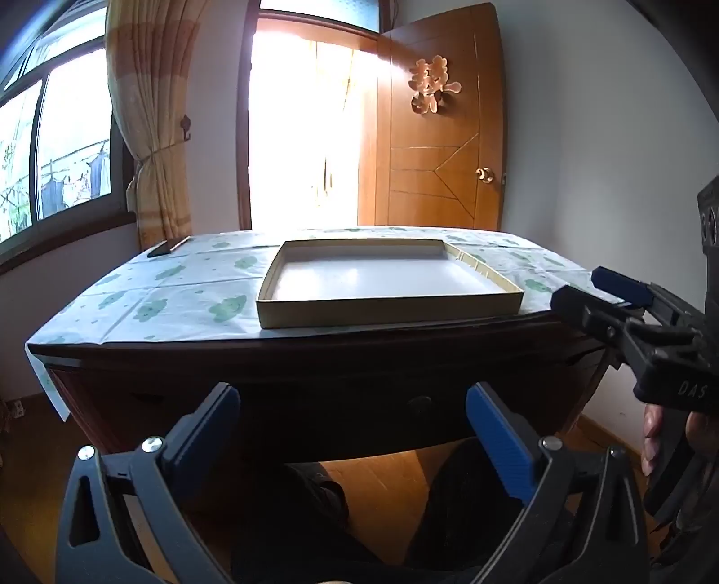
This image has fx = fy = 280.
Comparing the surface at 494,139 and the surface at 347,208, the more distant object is the surface at 347,208.
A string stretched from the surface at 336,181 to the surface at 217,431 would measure 2633 mm.
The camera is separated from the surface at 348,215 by 2598 mm.
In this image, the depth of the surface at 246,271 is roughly 373 mm.
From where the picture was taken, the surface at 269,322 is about 231 mm away.
